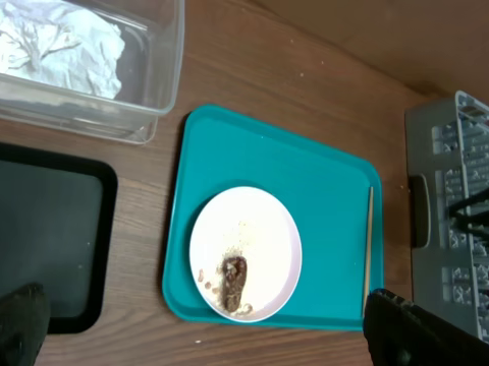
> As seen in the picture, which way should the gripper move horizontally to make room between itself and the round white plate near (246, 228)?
left
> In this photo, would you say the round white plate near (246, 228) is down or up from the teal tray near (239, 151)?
down
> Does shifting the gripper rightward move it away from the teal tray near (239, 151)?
Nope
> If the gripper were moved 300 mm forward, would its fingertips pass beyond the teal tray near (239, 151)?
Nope
